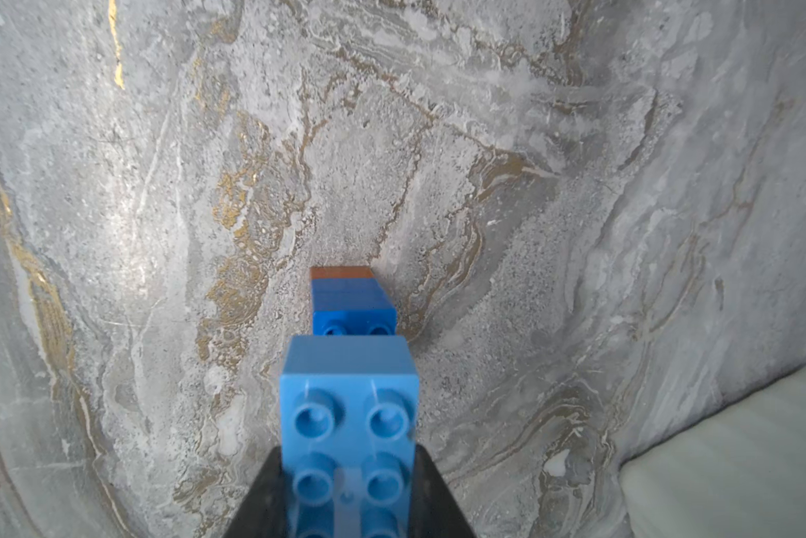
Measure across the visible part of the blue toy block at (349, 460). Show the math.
Real size ≈ 3.1 cm
Endpoints: (282, 460), (413, 460)
Apparent size = 413 − 282 = 131 px
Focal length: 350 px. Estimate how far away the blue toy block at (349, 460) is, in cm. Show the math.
Distance from the camera = focal length × real size ÷ apparent size = 350 × 3.1 ÷ 131 = 8.3 cm
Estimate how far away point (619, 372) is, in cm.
22.8
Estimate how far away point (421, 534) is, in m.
0.07
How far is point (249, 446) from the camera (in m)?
0.20
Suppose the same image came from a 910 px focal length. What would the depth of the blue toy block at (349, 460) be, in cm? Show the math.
Distance from the camera = focal length × real size ÷ apparent size = 910 × 3.1 ÷ 131 = 21.5 cm
